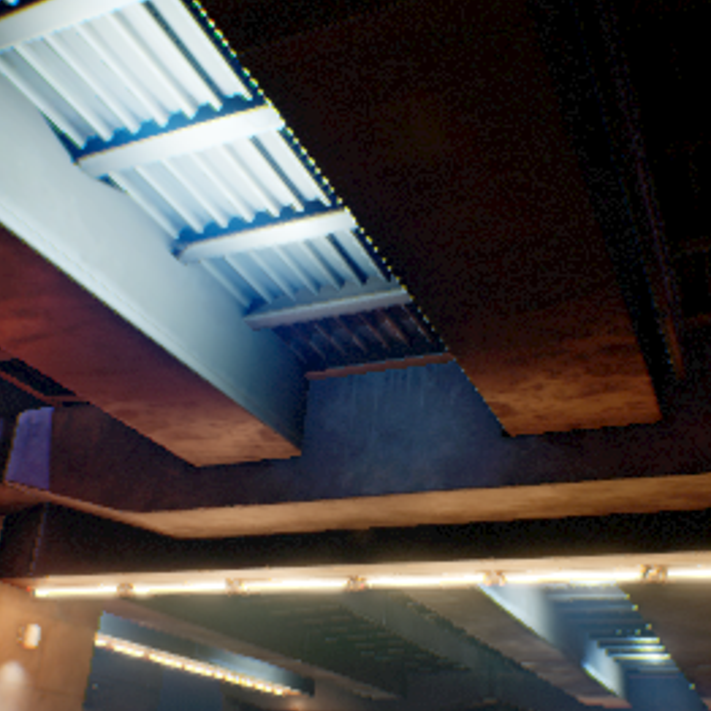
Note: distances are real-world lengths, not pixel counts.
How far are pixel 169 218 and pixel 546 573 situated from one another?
7676 mm

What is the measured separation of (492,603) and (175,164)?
1583 centimetres

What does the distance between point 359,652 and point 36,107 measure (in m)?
34.0

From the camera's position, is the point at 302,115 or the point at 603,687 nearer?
the point at 302,115

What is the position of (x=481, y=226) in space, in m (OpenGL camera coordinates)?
(1.17, 1.14, -8.15)

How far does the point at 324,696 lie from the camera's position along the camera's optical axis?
45.1 m

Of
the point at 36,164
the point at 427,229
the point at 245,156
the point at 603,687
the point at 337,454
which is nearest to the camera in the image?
the point at 427,229

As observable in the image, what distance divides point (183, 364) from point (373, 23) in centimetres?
599

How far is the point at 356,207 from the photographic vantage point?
318 inches

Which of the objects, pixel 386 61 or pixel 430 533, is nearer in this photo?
pixel 386 61

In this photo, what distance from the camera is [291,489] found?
43.7ft

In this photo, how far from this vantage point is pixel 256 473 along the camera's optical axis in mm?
13746

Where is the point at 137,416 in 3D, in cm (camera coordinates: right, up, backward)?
(-322, -97, -1288)

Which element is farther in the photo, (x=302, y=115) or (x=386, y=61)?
(x=302, y=115)

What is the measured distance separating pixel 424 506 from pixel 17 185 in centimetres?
706

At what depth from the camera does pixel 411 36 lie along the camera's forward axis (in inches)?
250

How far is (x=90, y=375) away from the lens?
11.8 m

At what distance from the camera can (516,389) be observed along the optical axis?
36.2 feet

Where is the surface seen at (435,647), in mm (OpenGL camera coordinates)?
(3691, -13476, -38449)

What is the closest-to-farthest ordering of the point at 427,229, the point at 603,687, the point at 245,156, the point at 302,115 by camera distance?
1. the point at 302,115
2. the point at 427,229
3. the point at 245,156
4. the point at 603,687

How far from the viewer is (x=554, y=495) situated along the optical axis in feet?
39.2

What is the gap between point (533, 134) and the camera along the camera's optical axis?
7.07 meters

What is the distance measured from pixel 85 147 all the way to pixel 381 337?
507 centimetres
